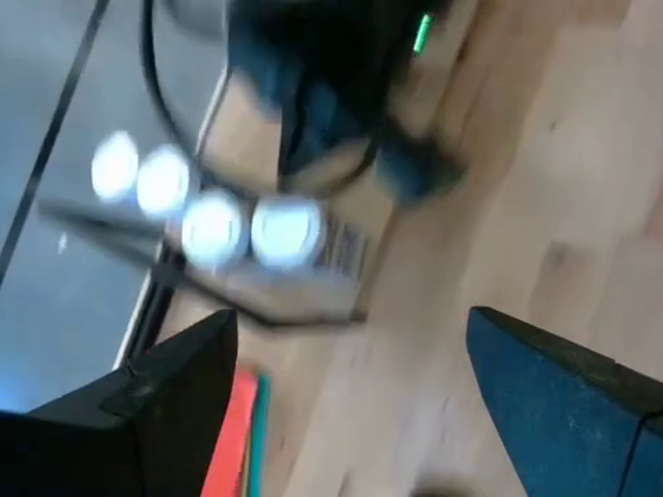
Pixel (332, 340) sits 0.398 meters from the camera.
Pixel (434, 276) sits 0.380 meters from the camera.
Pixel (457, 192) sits 0.386 meters from the camera.
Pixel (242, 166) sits 0.407 meters from the camera.
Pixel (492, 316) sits 0.101 meters from the camera.
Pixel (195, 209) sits 0.287 meters from the camera.
